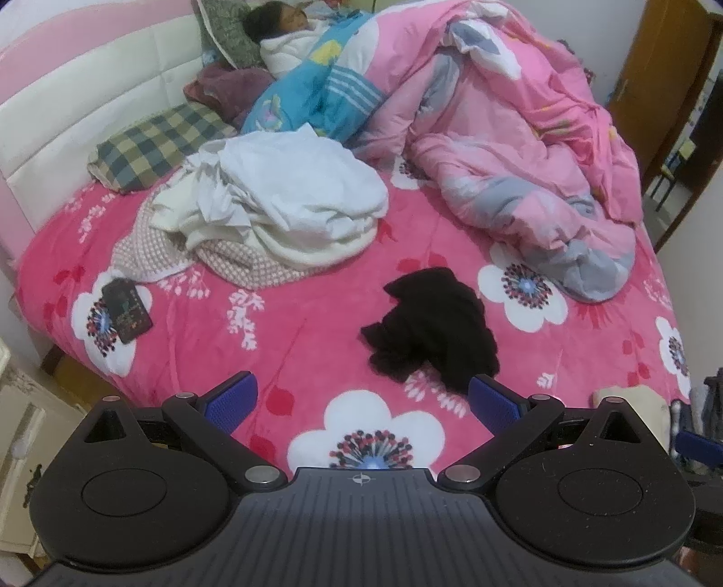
> Taking depth into account, what's the distance between the crumpled black garment at <431, 327> and the pink flowered bedspread at <280, 325>?
257 millimeters
> how much farther is the bunched pink duvet at <510, 136> compared to the crumpled black garment at <431, 327>
244 millimeters
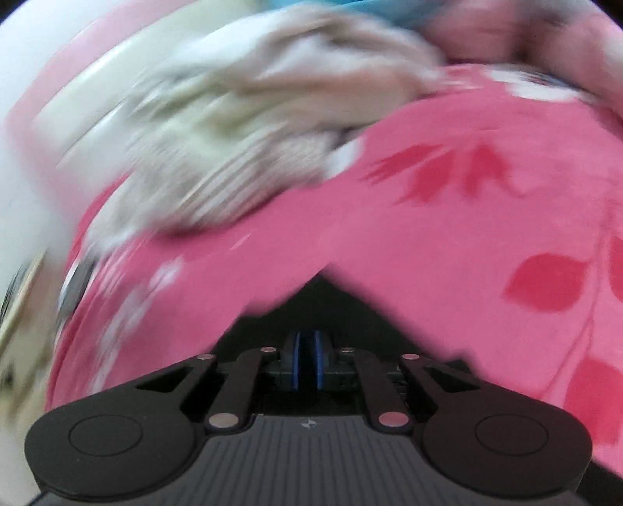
> Taking depth into account, what's the distance between the black garment at <323, 304> and the point at <201, 311>?
108 millimeters
> how much farther is the point at <329, 237> compared to the point at <376, 392>
145 millimeters
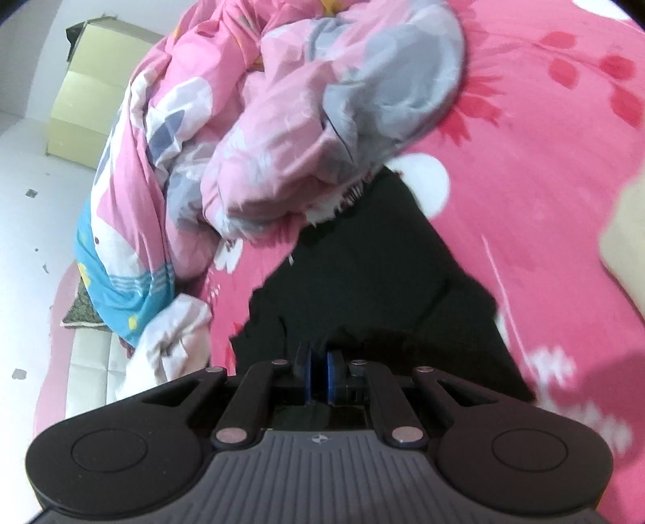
> Taking depth into account, what's the distance between the point at <263, 153> and the crumpled pink quilt at <290, 133>?
40 millimeters
> how much farther is the point at <136, 175> compared to the crumpled pink quilt at <290, 133>
280 millimeters
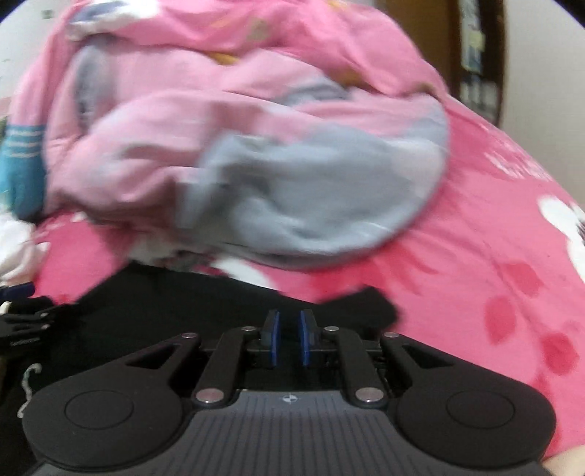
> Taking depth into account, what's the distance between the black cloth garment at <176, 304> and the point at <292, 30>?
540 millimeters
> how much farther is the point at <387, 141> compared to the point at <472, 457>
212 millimeters
